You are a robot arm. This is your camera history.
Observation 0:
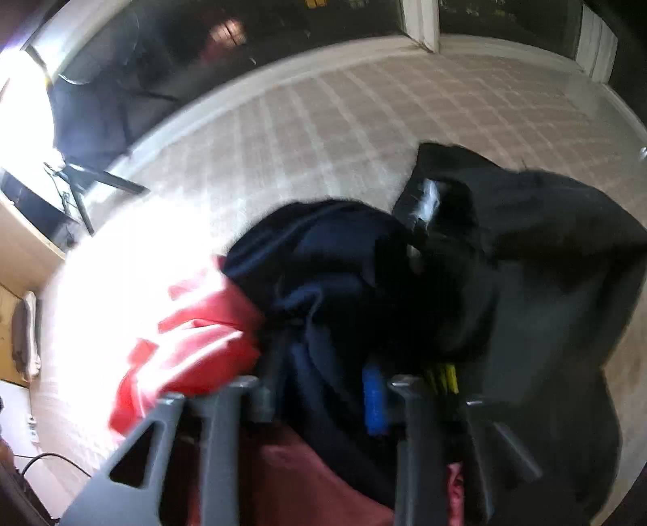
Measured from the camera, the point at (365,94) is 32 cm away.
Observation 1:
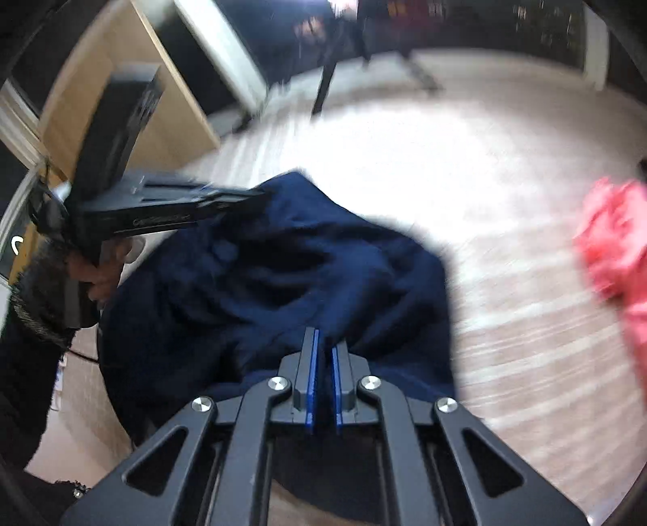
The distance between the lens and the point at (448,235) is 24 cm.
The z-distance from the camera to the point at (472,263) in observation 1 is 22 cm.
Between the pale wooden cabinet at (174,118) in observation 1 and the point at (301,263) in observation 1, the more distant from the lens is the pale wooden cabinet at (174,118) in observation 1.
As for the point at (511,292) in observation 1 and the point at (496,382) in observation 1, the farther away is the point at (511,292) in observation 1.
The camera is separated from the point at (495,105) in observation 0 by 27 cm.
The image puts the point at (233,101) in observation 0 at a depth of 38 cm.
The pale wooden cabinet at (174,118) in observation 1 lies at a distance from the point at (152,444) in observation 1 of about 56 cm.
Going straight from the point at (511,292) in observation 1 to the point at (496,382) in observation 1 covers 9 cm.
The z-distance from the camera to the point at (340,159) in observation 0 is 28 cm.
